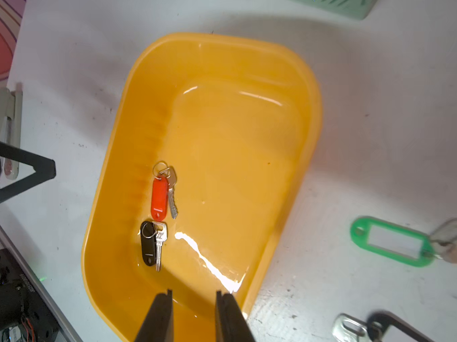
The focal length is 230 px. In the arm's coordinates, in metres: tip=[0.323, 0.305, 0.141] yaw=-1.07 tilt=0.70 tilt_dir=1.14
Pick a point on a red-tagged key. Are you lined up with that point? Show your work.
Red-tagged key: pixel (160, 183)
Spot straight below the gripper: (261, 249)
Gap right in the image ≈ -0.108 m
Gap up in the image ≈ 0.058 m
Image right, in the arm's axes = (cos(yaw), sin(yaw)) = (cos(-1.07), sin(-1.07)) = (0.480, -0.877)
Image up, in the arm's axes = (-sin(yaw), cos(yaw)) = (0.877, 0.480)
Move = gap right × image right + gap up × image up = -0.108 × (0.480, -0.877) + 0.058 × (0.877, 0.480) = (-0.001, 0.123) m
New position = tip + move = (0.323, 0.305) + (-0.001, 0.123) = (0.322, 0.428) m
Distance to move = √((-0.001)² + 0.123²) = 0.123 m
Lined up (within 0.02 m)? 0.123 ≥ 0.02, so no
